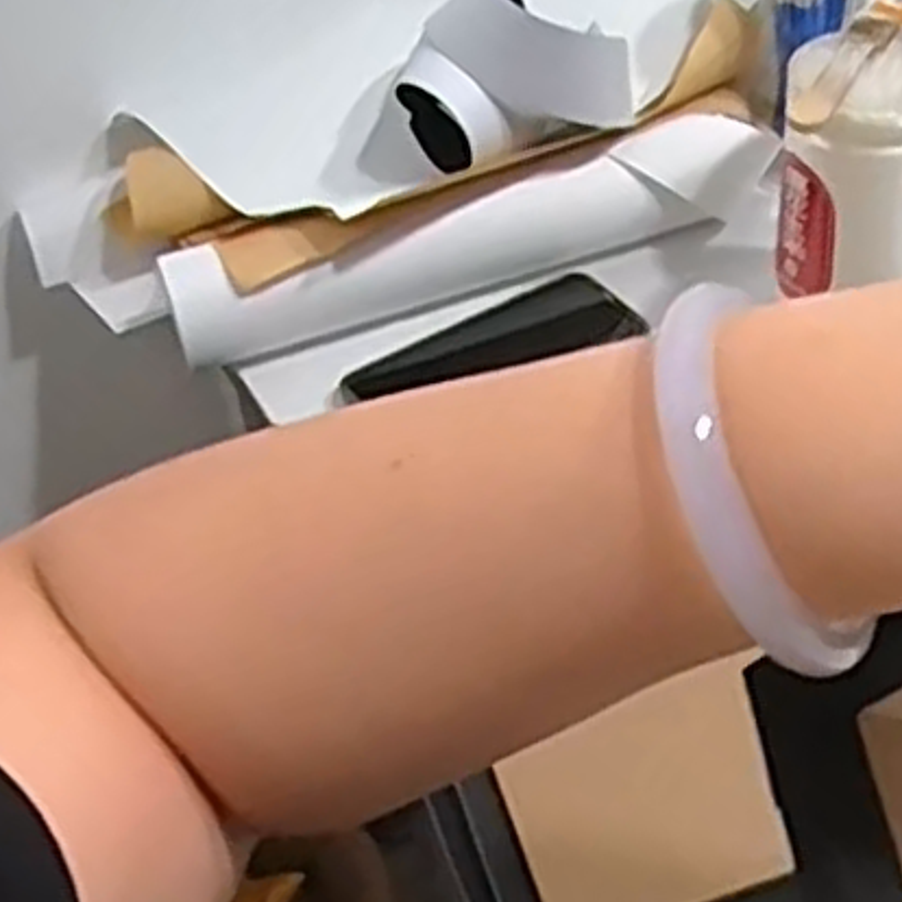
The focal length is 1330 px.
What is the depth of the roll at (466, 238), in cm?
75.5
